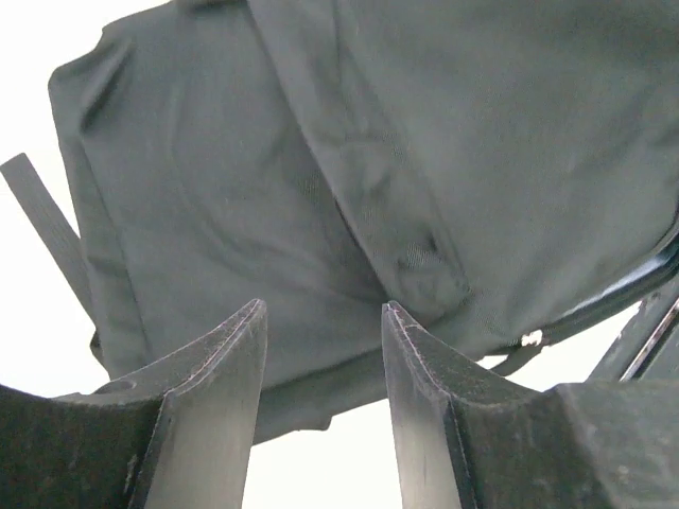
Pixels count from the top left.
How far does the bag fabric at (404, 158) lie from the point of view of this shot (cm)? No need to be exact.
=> 23 cm
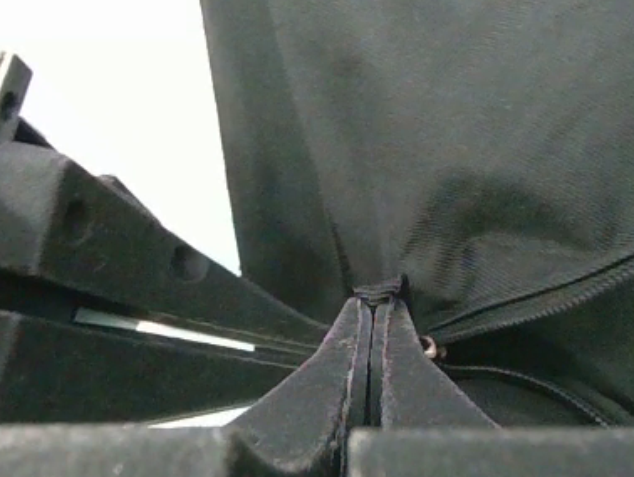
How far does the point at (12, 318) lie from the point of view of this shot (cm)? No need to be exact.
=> 11 cm
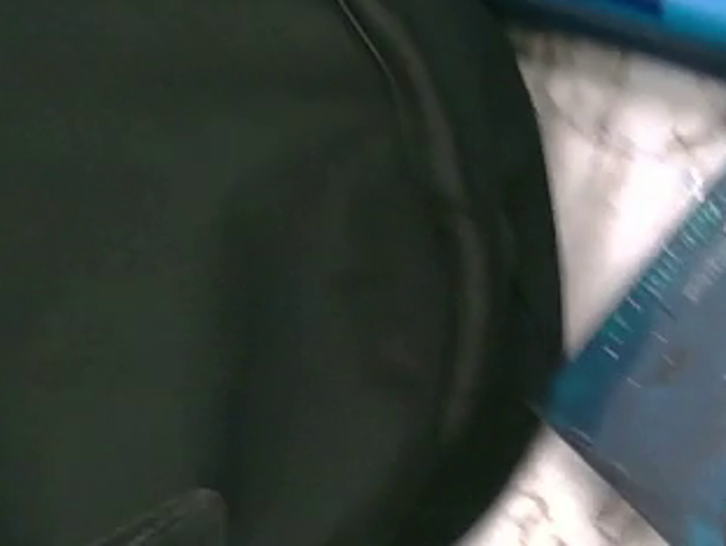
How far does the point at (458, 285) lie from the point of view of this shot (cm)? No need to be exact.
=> 26 cm
